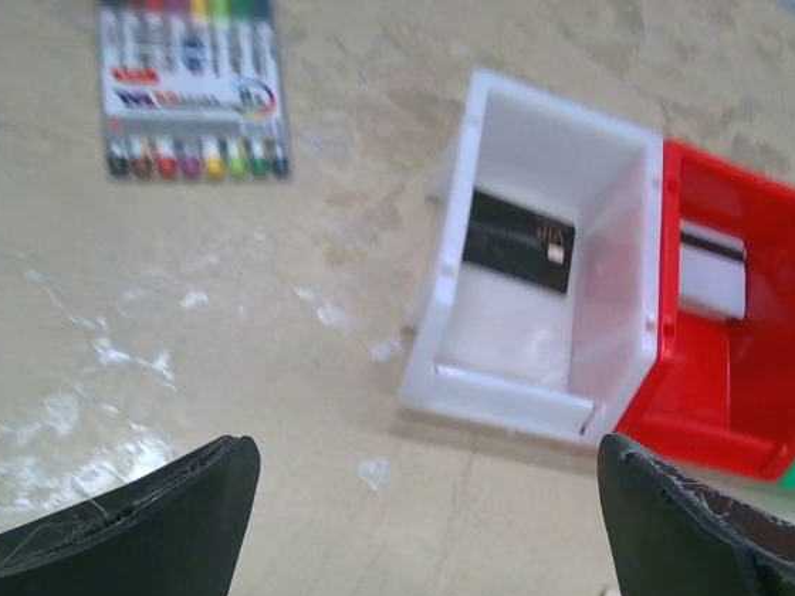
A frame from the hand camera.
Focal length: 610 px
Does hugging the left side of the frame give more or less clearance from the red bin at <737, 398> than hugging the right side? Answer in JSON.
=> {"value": "more"}
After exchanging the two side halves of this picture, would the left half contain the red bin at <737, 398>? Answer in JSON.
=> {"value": "yes"}
